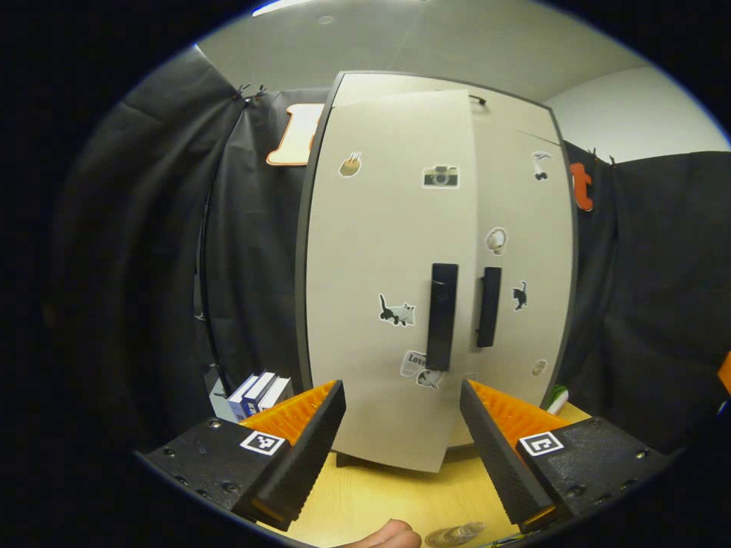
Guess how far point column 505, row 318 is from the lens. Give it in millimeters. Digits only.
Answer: 351
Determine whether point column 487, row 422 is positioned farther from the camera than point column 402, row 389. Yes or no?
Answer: No.
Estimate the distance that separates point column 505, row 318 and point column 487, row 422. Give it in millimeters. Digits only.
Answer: 322
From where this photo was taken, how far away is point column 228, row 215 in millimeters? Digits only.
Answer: 678
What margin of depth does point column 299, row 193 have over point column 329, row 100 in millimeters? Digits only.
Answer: 333
